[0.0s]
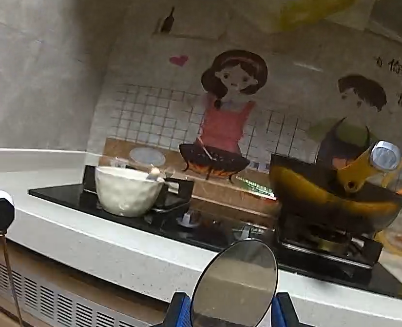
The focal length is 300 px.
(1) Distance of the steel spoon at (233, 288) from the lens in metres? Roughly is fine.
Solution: 0.13
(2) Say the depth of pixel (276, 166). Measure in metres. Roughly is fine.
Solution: 0.55
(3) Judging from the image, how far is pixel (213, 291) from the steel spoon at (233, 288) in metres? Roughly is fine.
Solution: 0.01
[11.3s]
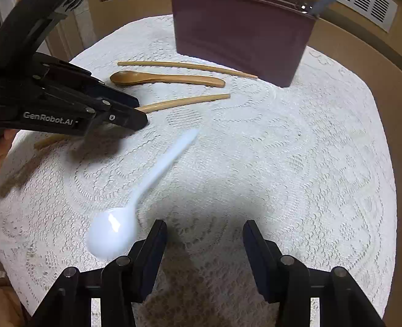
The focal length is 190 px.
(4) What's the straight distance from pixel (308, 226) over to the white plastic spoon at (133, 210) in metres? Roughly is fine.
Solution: 0.13
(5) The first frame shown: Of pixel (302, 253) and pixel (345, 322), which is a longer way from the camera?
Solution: pixel (302, 253)
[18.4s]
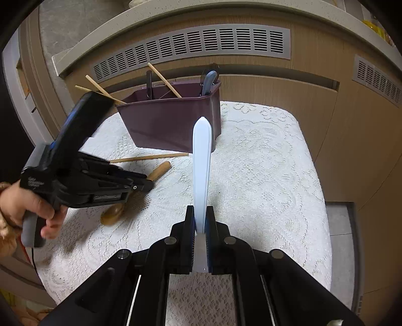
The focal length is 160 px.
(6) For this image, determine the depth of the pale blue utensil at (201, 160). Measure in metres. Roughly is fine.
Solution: 0.09
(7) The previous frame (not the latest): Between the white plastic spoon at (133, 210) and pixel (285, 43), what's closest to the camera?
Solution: white plastic spoon at (133, 210)
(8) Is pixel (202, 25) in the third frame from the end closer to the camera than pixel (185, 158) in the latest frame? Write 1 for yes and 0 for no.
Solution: 0
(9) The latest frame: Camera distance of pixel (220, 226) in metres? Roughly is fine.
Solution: 0.09
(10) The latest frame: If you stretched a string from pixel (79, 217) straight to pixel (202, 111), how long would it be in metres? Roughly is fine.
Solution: 0.28
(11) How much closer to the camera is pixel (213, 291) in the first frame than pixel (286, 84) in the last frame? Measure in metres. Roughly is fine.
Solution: 0.16
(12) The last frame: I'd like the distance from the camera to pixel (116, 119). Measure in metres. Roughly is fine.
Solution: 0.44
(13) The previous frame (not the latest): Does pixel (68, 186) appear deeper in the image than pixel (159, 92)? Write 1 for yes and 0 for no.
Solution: 0
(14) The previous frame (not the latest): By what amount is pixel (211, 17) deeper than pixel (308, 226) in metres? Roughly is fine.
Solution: 0.06
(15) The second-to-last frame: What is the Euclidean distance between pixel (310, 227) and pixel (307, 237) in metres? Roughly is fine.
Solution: 0.01
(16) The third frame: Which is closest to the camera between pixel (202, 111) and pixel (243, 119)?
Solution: pixel (202, 111)
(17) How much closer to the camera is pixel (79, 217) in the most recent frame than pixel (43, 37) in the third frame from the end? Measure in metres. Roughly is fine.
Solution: 0.47
